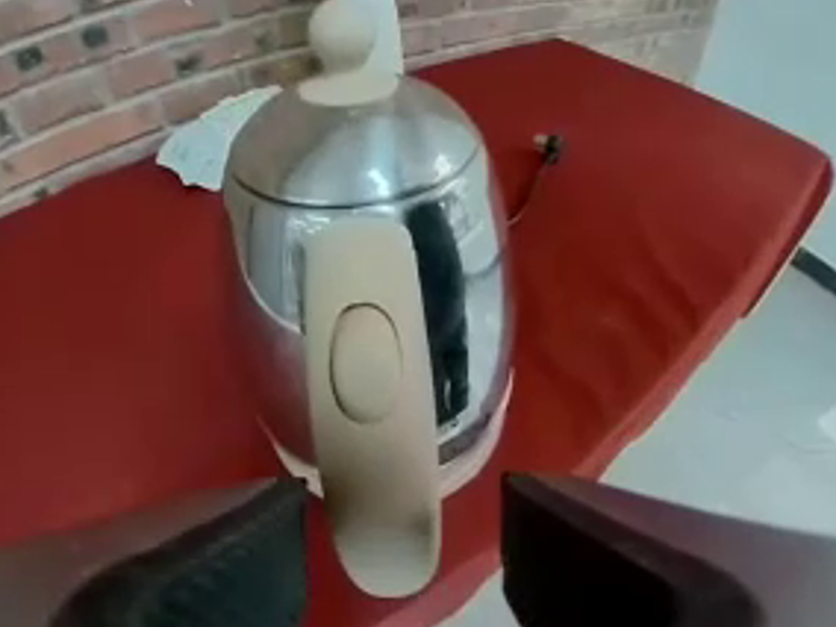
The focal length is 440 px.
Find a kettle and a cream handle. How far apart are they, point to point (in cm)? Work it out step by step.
Kettle: at (366, 207), depth ≈ 13.9 cm
Cream handle: at (366, 334), depth ≈ 10.9 cm
Offset in the image plane ≈ 3.5 cm
Depth offset = 13.9 - 10.9 = 3.0 cm
Total distance = sqrt(offset in the image plane^2 + depth offset^2) = sqrt(3.5^2 + 3.0^2) = 4.6 cm
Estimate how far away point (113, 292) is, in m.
0.380
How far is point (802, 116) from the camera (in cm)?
119.8
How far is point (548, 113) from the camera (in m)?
0.616
